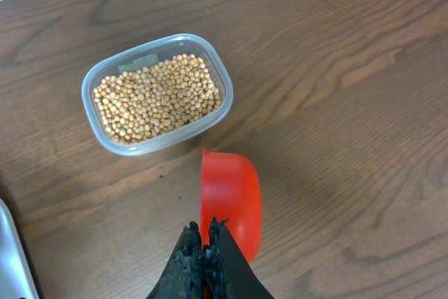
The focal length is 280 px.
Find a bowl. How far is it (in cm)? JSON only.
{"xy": [158, 50], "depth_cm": 32.5}
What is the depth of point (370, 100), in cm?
38.8
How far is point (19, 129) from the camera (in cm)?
35.8
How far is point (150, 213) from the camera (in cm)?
33.7
